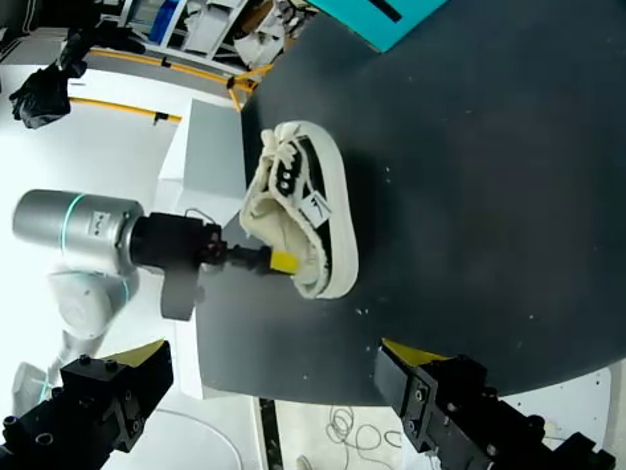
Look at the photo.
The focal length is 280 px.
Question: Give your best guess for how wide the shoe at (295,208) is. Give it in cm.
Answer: Approx. 13.5 centimetres

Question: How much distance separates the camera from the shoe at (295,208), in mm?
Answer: Approx. 298 millimetres

